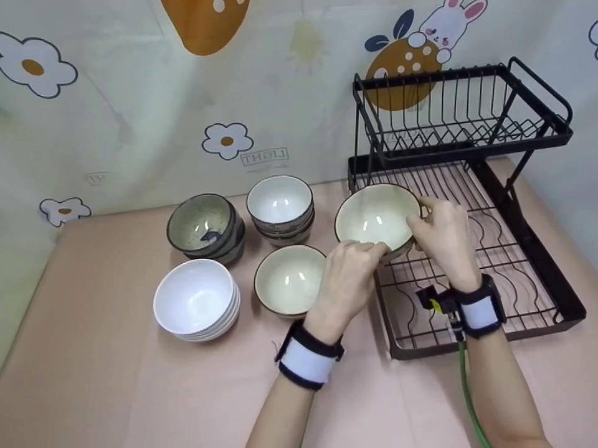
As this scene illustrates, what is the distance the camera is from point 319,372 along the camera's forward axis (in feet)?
1.201

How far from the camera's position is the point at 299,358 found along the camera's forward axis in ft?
1.220

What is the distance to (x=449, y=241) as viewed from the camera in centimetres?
36.2

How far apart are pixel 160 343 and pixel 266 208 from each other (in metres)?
0.278

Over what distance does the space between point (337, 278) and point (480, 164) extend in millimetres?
463

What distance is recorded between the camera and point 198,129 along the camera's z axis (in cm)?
57.0

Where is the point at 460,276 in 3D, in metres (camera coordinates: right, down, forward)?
(0.181, 0.059, 0.348)

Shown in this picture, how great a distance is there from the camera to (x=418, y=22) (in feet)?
1.509

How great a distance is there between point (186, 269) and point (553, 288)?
0.580 metres

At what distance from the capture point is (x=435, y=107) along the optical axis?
0.635m

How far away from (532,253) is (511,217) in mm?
74

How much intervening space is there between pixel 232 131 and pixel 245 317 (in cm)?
32.1

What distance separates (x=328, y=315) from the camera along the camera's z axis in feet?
1.227

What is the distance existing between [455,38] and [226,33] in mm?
344

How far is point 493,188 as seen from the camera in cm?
60.4

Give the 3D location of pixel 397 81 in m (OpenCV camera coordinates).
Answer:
(0.159, -0.230, 0.508)

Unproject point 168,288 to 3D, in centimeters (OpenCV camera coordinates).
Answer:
(-19.0, 9.4, 50.5)

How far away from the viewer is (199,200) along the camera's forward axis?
60.9 centimetres
